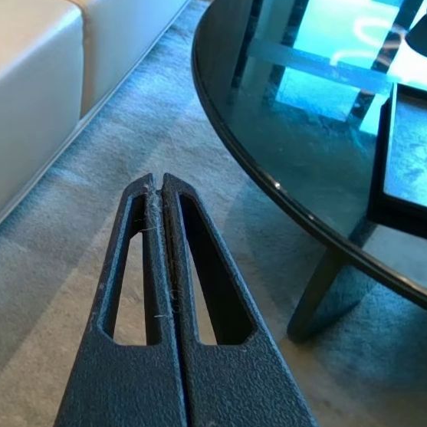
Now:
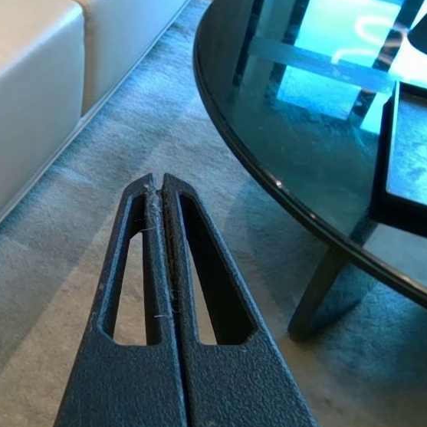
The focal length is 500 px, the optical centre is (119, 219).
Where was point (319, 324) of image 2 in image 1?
[318, 325]
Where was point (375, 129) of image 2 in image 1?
[373, 131]
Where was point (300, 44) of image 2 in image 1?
[298, 45]
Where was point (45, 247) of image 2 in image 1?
[44, 249]
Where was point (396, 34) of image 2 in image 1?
[395, 36]
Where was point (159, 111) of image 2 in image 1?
[158, 113]
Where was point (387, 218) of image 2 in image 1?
[385, 219]
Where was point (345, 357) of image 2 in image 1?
[344, 358]
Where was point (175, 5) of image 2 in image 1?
[173, 8]
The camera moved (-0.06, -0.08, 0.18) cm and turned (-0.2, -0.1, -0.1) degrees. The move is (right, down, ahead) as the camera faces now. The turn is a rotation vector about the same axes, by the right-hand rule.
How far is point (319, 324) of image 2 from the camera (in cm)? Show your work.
In image 1: (318, 325)
Lens distortion: small
Corrected for the turn = (318, 325) rotated by (0.2, 0.1, 0.1) degrees = (319, 324)
Disparity in x = 319 - 319 = 0 px, too small to triangulate
Estimated depth: about 85.2 cm
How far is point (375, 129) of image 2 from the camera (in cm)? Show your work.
In image 1: (373, 131)
Lens distortion: small
Corrected for the turn = (373, 131) rotated by (0.2, 0.1, 0.1) degrees = (374, 130)
Disparity in x = 374 - 375 = -1 px, too small to triangulate
Estimated depth: about 61.8 cm
